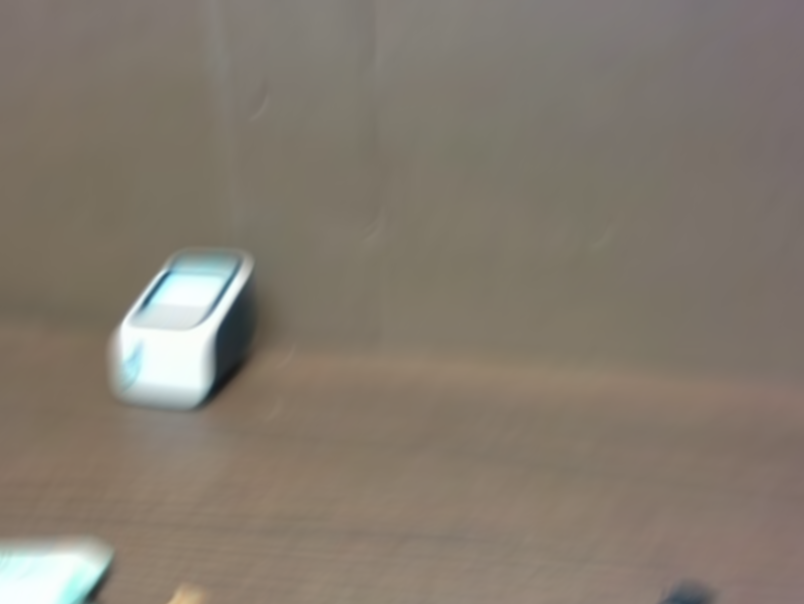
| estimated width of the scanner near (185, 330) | 11.8 cm |
